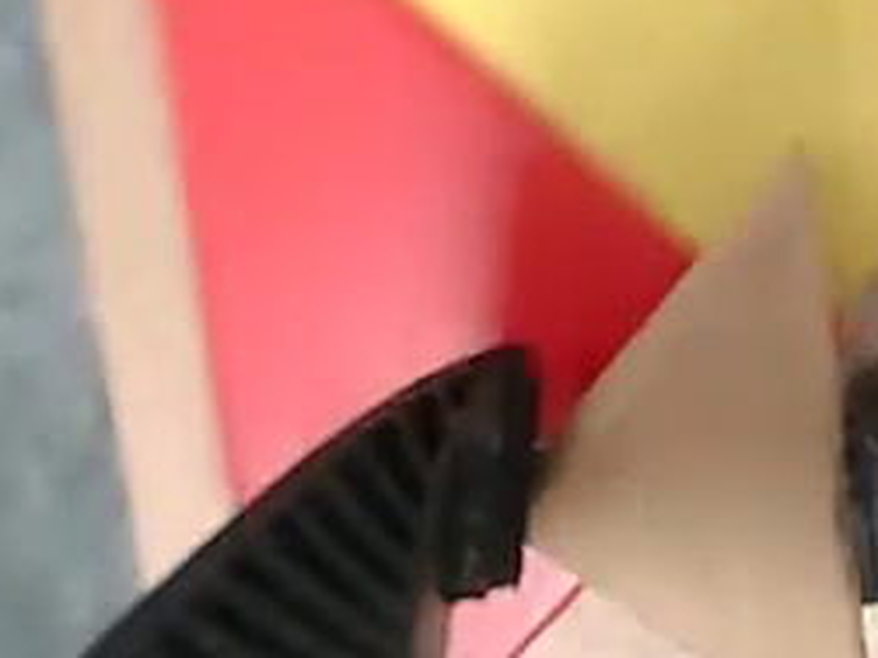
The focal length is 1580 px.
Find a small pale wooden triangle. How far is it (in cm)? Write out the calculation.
Position in the image: (687, 505)
Edges: (543, 495), (842, 466)
Span in the image = sqrt((842 - 543)^2 + (495 - 466)^2) = 300 px
True span: about 2.4 cm
Distance = focal length * true span / span in the image = 1580 * 2.4 / 300 = 12.6 cm
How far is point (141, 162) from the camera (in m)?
0.14
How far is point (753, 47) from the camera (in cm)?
12.1
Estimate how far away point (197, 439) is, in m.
0.14
